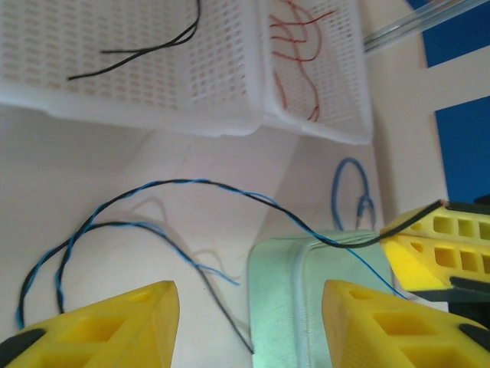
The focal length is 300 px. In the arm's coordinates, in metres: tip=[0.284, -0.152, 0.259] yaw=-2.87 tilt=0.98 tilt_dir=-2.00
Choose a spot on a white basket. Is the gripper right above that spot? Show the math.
White basket: at (201, 86)
Spot straight below the gripper: (62, 271)
Gap right in the image ≈ 0.118 m
Gap up in the image ≈ 0.214 m
Image right, in the arm's axes = (cos(yaw), sin(yaw)) = (cos(-2.87), sin(-2.87)) = (-0.963, -0.268)
Image up, in the arm's axes = (-sin(yaw), cos(yaw)) = (0.268, -0.963)
Move = gap right × image right + gap up × image up = 0.118 × (-0.963, -0.268) + 0.214 × (0.268, -0.963) = (-0.056, -0.238) m
Target = tip + move = (0.284, -0.152) + (-0.056, -0.238) = (0.228, -0.390) m
Length of the move = √((-0.056)² + (-0.238)²) = 0.244 m
Lined up (within 0.02 m)? 0.244 ≥ 0.02, so no
